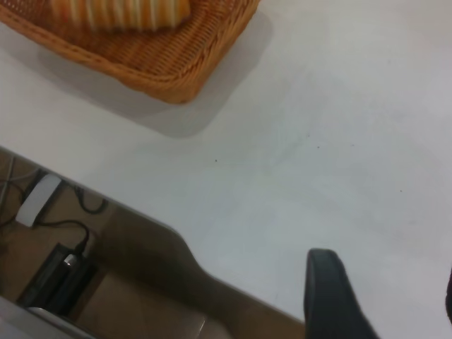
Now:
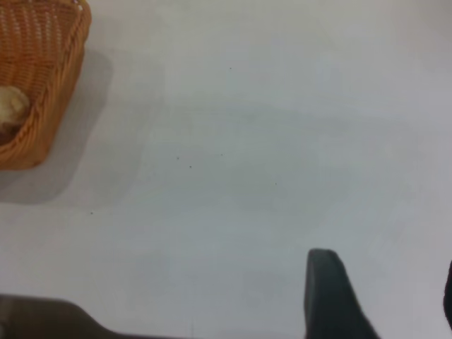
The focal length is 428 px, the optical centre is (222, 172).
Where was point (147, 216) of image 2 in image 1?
[265, 180]
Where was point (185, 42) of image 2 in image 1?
[351, 24]
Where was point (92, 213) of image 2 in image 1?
[216, 161]
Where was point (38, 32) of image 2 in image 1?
out of view
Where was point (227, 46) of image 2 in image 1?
[393, 39]
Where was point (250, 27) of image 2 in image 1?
[424, 25]
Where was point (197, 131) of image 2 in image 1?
[336, 114]
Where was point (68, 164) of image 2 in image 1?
[209, 110]
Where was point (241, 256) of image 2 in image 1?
[343, 248]
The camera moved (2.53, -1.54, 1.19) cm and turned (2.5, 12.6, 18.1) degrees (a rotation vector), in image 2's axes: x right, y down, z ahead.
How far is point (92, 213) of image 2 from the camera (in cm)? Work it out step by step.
In image 1: (216, 161)
Lens distortion: small
With the camera's turn undone = (216, 161) rotated by (-2.5, -12.6, -18.1) degrees = (121, 197)
Parallax in x = 121 - 92 = 29 px
Pixels from centre = 121 - 222 = -101 px
Depth = (focal length * move right - pixels from centre * move ahead) / parallax = (428 * 2.53 - (-101) * 1.19) / 29 = (1082.84 - (-120.19)) / 29 = 1203.03 / 29 = 41.5 cm
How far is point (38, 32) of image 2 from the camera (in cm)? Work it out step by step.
In image 1: out of view, so can't triangulate
Depth by eye ≈ 46.2 cm
